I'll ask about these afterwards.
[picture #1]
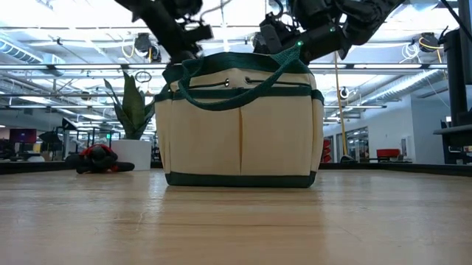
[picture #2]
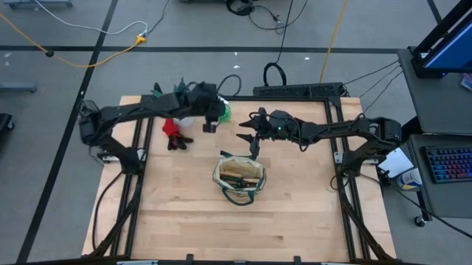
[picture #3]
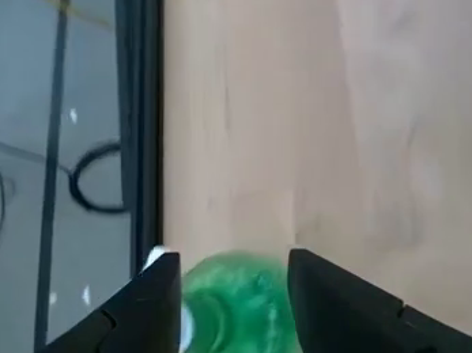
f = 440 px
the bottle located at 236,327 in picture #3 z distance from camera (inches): 9.5
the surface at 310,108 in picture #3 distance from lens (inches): 12.8
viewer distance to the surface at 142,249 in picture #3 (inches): 13.5
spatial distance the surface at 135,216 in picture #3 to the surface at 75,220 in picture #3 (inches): 51.9
